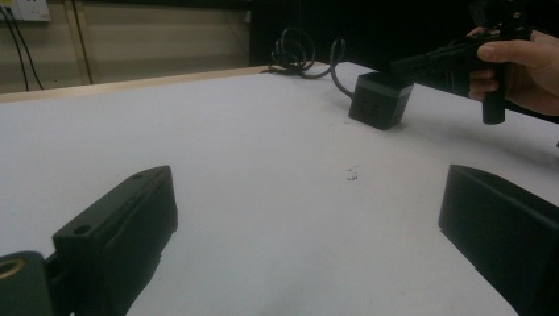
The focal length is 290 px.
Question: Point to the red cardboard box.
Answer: I don't see a red cardboard box.

Question: What depth would a depth sensor at the camera report for the box?
Answer: 355 millimetres.

